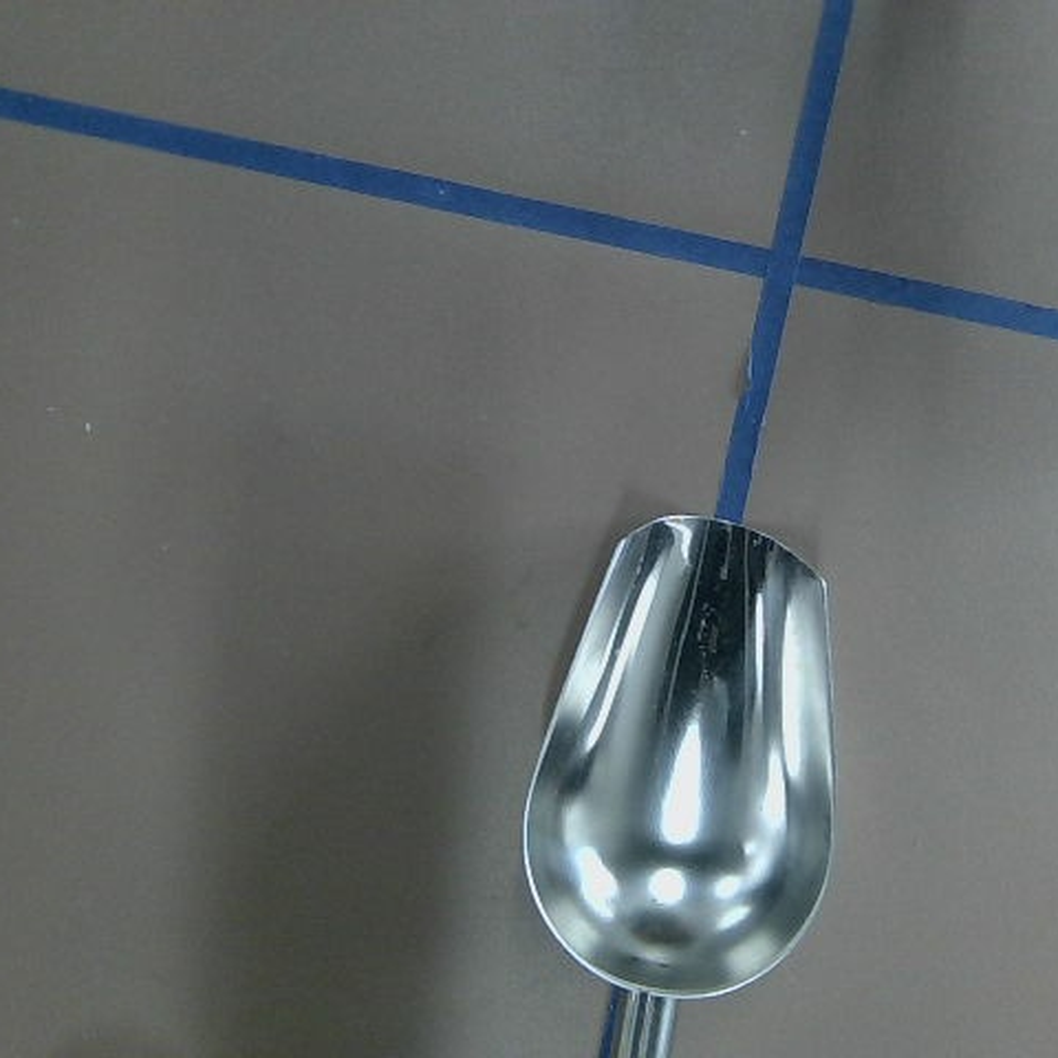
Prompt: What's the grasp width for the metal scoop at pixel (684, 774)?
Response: My estimate is 9.7 centimetres.

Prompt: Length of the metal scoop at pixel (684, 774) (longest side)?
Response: Estimated 15.1 centimetres.

